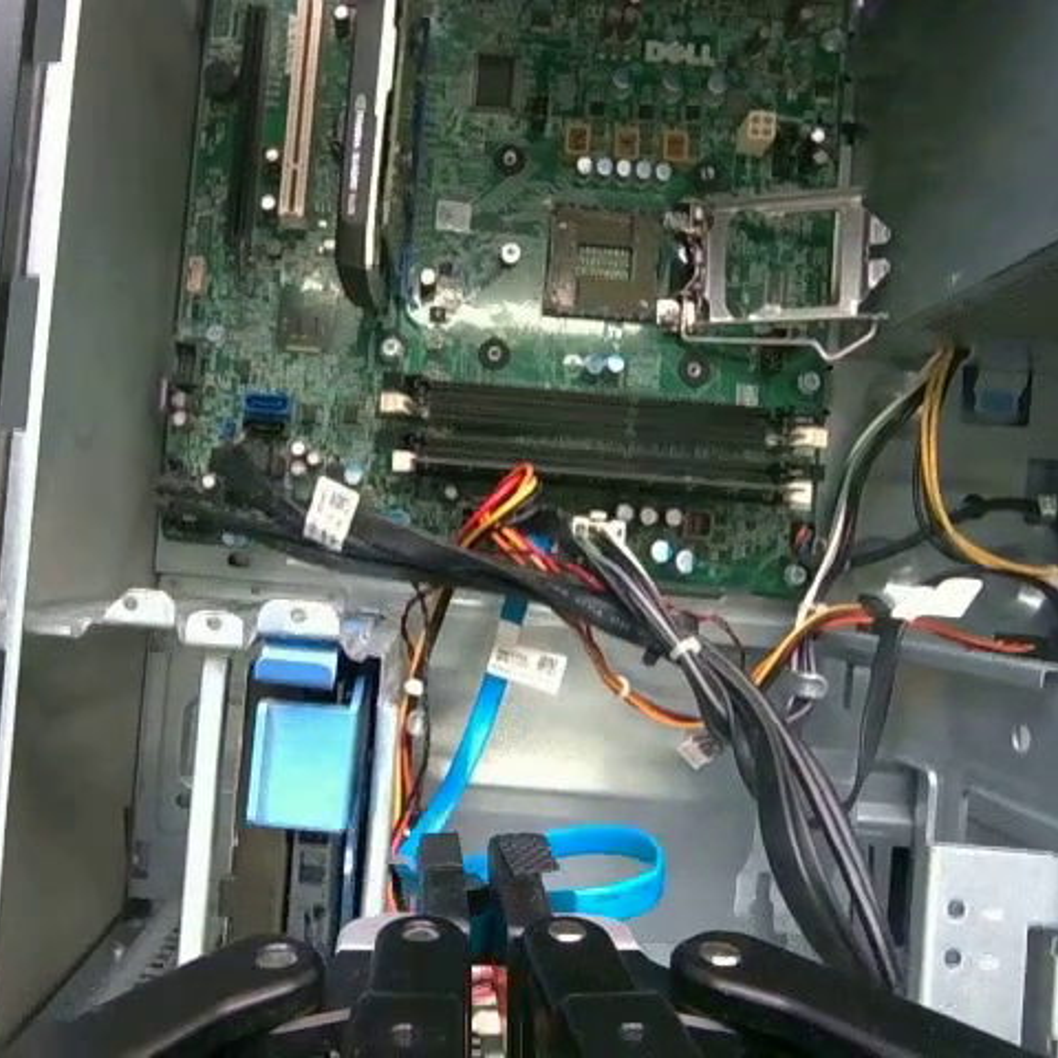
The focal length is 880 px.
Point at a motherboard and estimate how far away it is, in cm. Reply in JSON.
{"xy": [450, 265], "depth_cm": 32.8}
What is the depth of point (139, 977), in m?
0.263
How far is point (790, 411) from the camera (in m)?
0.314
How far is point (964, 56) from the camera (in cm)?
26.8
